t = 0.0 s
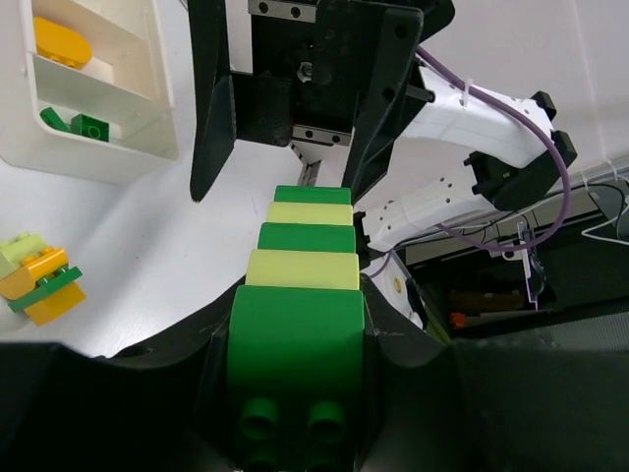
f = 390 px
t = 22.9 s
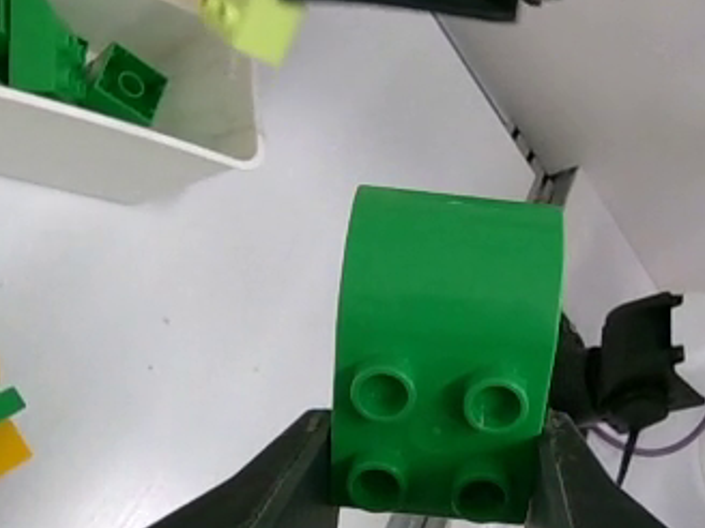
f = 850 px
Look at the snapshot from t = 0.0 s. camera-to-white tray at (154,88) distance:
44 cm.
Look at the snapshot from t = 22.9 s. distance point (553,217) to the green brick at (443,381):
3 cm.
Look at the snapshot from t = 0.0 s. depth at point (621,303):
358 cm.
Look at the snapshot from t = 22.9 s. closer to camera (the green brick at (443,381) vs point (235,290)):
The green brick at (443,381).
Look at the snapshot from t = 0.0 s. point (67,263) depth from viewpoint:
32 cm.
